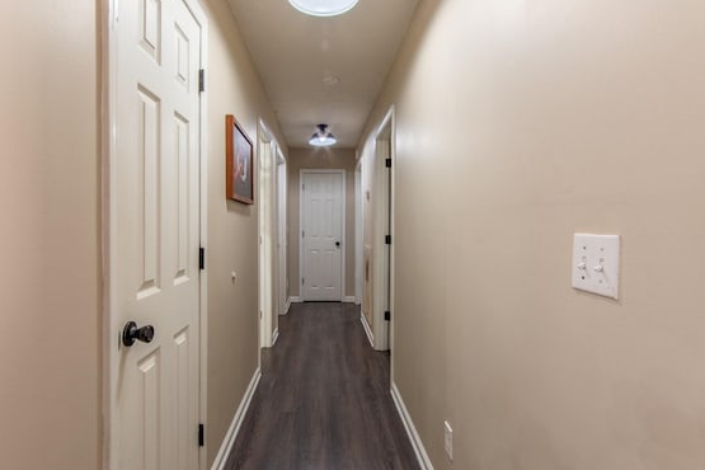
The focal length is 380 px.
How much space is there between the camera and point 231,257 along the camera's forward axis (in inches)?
84.7

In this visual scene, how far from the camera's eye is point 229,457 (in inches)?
78.9

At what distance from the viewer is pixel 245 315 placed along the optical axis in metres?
2.56

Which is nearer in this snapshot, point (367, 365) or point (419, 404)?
point (419, 404)

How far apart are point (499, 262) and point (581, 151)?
0.46 m

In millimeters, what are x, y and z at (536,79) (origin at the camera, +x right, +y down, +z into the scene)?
(460, -392, 959)

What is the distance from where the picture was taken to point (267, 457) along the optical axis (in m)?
2.03

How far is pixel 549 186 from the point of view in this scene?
92cm

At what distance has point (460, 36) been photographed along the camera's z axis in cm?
148

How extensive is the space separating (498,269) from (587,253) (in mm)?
404

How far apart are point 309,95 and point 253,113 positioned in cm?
87

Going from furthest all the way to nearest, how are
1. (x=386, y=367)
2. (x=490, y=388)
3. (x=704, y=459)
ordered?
(x=386, y=367) > (x=490, y=388) > (x=704, y=459)

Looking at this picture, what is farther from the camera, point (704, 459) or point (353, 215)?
point (353, 215)

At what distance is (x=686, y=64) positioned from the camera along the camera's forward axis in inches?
22.6

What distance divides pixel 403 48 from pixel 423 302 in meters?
1.66

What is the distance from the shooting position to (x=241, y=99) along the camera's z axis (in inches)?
94.3

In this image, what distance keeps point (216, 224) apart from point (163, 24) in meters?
0.91

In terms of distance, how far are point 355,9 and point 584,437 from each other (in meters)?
2.19

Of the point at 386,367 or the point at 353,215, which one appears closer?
the point at 386,367

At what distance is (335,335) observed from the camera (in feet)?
13.9

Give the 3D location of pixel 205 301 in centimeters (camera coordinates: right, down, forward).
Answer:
(-65, 29, 164)

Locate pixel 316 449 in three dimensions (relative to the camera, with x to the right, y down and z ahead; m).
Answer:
(-0.20, 1.19, 2.13)

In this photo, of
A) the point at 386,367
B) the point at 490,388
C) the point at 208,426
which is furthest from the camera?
the point at 386,367
